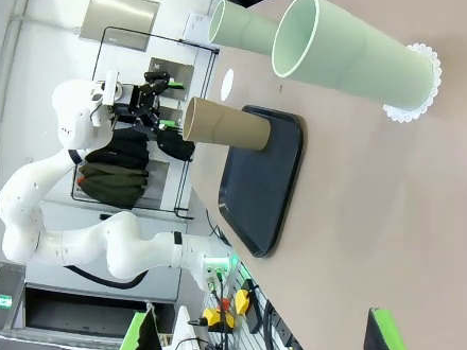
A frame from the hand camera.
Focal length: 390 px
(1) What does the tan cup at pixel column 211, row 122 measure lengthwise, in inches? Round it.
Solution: around 7 inches
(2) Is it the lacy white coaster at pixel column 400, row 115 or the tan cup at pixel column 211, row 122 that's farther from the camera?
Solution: the tan cup
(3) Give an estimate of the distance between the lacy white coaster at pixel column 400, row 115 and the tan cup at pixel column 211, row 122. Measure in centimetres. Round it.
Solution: around 37 centimetres
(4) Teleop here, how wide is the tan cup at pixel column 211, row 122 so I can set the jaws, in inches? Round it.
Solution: around 3 inches
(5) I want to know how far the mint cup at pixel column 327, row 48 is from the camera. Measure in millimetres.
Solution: around 310 millimetres
